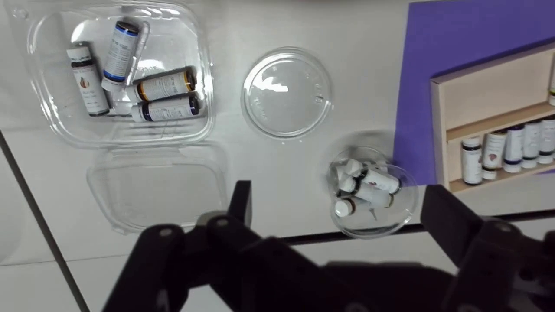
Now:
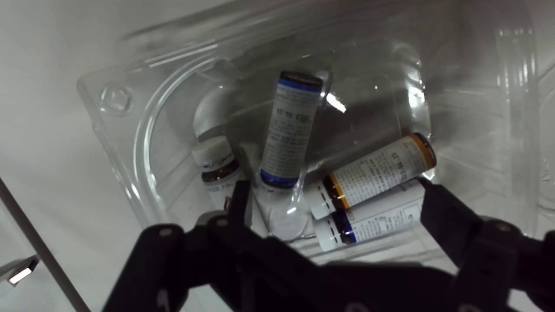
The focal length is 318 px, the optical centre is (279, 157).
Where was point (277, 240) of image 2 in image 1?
on the gripper
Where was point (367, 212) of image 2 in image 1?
[157, 105]
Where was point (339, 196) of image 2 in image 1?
[142, 93]
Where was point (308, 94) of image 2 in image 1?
[128, 36]
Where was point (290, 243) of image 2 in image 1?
[123, 117]
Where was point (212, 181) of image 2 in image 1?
[75, 67]
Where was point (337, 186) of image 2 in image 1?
[142, 88]
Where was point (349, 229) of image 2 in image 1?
[147, 112]
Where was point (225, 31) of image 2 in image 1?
out of view
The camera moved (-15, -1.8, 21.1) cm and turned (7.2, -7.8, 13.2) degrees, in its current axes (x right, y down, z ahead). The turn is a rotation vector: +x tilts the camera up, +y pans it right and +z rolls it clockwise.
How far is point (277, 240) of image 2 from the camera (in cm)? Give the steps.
Same point in image 1: it moves with the camera, so can't triangulate
Depth ≈ 9.8 cm
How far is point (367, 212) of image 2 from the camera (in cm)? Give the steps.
Same point in image 1: (157, 105)
Lens distortion: small
With the camera's turn undone = (157, 105) rotated by (-7.2, 7.8, -13.2) degrees = (201, 169)
Parallax in x = 201 - 367 = -166 px
Pixels from centre = 201 - 279 = -78 px
Depth = (focal length · move right - pixels from centre · move ahead) / parallax = (318 · (-15) - (-78) · 21.1) / (-166) = (-4770 - (-1645.8)) / (-166) = -3124.2 / (-166) = 18.8 cm
